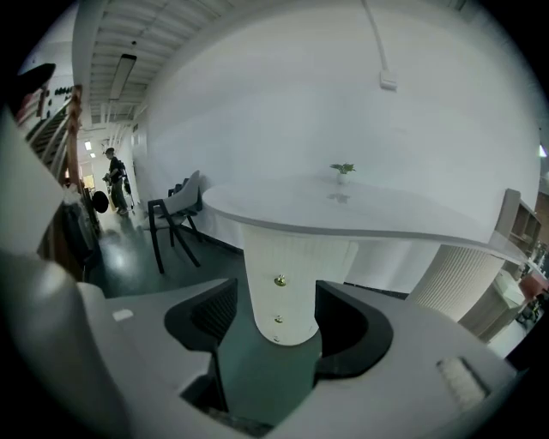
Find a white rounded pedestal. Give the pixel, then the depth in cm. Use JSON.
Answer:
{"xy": [295, 266], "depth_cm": 26.3}

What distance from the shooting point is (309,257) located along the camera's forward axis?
24.9 centimetres

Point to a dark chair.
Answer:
[176,214]

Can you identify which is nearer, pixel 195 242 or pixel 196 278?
pixel 196 278

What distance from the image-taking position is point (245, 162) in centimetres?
81.8

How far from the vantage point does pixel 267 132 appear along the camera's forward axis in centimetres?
69.0

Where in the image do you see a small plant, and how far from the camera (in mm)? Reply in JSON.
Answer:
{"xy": [340, 171], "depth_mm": 526}

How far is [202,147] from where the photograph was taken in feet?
3.076

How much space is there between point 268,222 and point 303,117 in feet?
2.323

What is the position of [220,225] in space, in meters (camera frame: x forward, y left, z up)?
(1.132, 0.518, -0.078)

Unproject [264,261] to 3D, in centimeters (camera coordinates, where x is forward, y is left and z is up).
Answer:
(29.1, 2.7, -10.4)

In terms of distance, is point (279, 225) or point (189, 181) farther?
point (189, 181)

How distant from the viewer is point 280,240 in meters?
0.251

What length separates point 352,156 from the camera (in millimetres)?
559

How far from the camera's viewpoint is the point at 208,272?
951mm

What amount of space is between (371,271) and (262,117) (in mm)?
1201

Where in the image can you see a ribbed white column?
(455, 282)

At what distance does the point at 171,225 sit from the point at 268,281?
0.874 meters

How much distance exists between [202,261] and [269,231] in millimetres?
1182

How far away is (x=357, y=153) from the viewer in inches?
21.38
